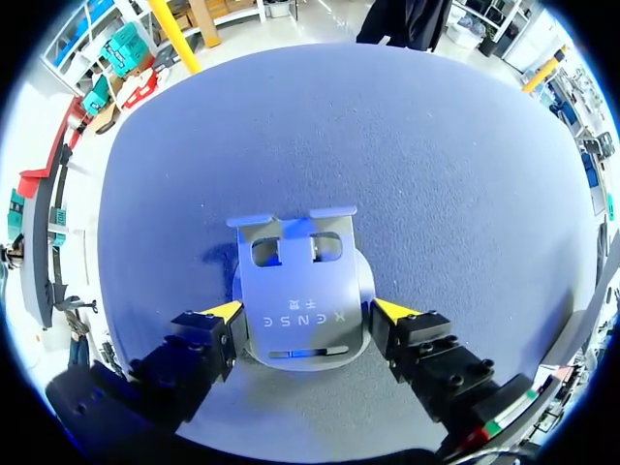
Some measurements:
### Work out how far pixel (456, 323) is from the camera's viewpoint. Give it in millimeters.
Roughly 107 mm.

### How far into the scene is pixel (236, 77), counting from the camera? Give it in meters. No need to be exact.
Estimated at 0.14 m.

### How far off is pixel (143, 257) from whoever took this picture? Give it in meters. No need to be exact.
0.11 m or so.

